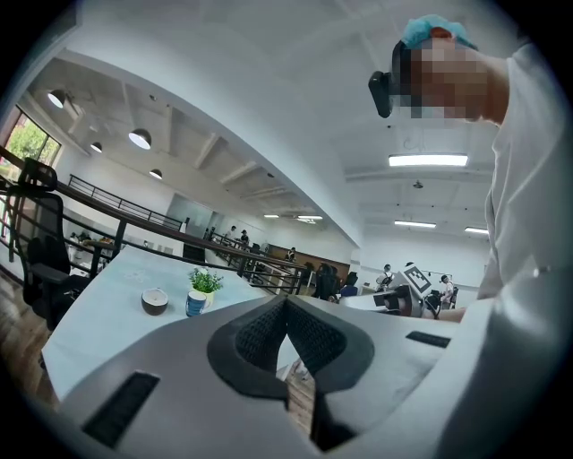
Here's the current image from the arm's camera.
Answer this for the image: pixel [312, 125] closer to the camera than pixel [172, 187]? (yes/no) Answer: yes
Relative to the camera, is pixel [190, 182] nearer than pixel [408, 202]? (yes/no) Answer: no
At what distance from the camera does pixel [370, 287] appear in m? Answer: 4.4 m
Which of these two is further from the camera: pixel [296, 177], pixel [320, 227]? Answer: pixel [320, 227]
